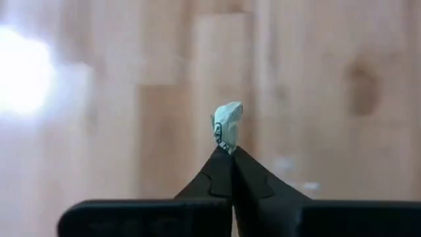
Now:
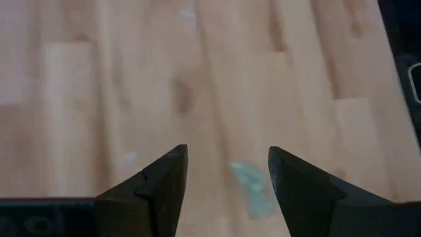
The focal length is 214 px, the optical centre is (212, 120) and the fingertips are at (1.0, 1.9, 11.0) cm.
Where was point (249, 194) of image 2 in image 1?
out of view
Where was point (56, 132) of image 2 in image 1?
[198, 121]
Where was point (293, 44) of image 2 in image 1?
out of view
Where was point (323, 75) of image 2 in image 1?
out of view
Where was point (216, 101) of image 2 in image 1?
[415, 100]
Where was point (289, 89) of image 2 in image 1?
out of view
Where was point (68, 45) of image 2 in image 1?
[219, 17]
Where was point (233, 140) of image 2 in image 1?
out of view
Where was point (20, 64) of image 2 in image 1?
[170, 40]
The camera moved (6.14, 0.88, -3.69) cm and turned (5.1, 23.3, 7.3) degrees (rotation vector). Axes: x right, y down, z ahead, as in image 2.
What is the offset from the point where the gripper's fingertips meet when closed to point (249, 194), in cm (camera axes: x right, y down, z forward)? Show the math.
Match in image 1: out of view, so can't triangulate
Depth ≈ 19.7 cm
Right of the camera = (x − centre x) × depth / focal length = (249 − 212) × 19.7 / 214 = 3.4 cm
Down from the camera = (y − centre y) × depth / focal length = (194 − 120) × 19.7 / 214 = 6.8 cm
Offset = (right, down, depth) − fingertips = (3.4, 6.8, 19.7) − (1.0, 1.9, 11.0) = (2.4, 4.9, 8.7) cm
Between the fingers? no
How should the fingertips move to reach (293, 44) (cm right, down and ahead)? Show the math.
Match in image 1: out of view, so can't triangulate
Depth ≈ 23.8 cm
Right of the camera = (x − centre x) × depth / focal length = (293 − 212) × 23.8 / 214 = 9.0 cm
Down from the camera = (y − centre y) × depth / focal length = (44 − 120) × 23.8 / 214 = -8.5 cm
Offset = (right, down, depth) − fingertips = (9.0, -8.5, 23.8) − (1.0, 1.9, 11.0) = (8.0, -10.4, 12.8) cm
Between the fingers? no
